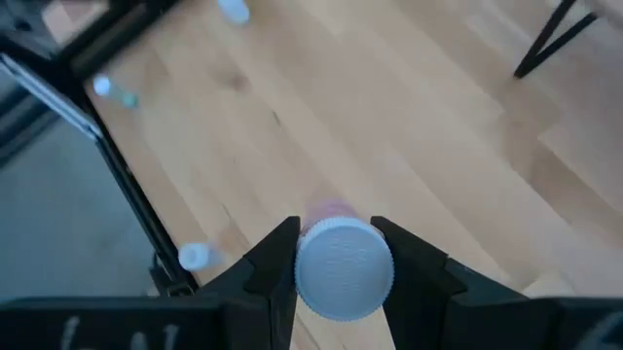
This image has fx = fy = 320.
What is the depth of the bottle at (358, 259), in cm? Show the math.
Actual size ≈ 2.4 cm
Opposite edges: (296, 259), (392, 259)
Apparent size = 392 − 296 = 96 px
Depth = focal length × actual size / apparent size = 320 × 2.4 / 96 = 8.0 cm
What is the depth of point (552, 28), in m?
0.320
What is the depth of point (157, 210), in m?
0.486
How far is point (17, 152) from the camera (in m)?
0.586
